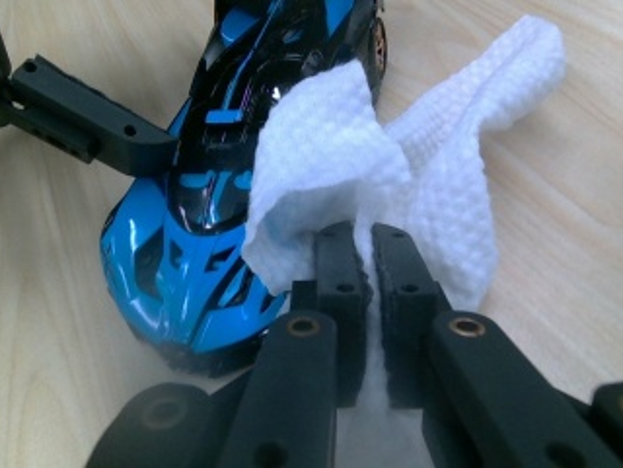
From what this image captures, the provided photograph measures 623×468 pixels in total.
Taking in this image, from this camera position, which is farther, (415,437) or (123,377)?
(123,377)

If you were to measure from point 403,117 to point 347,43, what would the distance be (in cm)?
3.2

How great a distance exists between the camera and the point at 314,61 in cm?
13.1

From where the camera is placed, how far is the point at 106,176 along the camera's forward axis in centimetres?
17.7

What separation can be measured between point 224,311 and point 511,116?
0.093 meters

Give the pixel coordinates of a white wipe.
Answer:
(331,155)

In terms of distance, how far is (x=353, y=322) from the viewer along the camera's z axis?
0.235 feet

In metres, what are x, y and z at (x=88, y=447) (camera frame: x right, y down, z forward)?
(-0.060, 0.058, 0.115)

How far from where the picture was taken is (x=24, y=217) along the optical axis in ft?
0.583

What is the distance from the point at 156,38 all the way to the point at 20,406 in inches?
7.38

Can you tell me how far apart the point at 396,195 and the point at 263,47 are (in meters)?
0.071

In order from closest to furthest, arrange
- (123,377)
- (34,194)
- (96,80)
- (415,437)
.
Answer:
(415,437) < (123,377) < (34,194) < (96,80)

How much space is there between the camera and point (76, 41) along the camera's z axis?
0.256m

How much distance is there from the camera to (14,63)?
26.3 centimetres

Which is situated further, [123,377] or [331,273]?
[123,377]

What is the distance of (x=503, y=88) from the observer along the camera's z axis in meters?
0.109

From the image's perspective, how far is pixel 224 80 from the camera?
127 mm

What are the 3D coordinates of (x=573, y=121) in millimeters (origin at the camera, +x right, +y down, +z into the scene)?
(81, -35, 128)
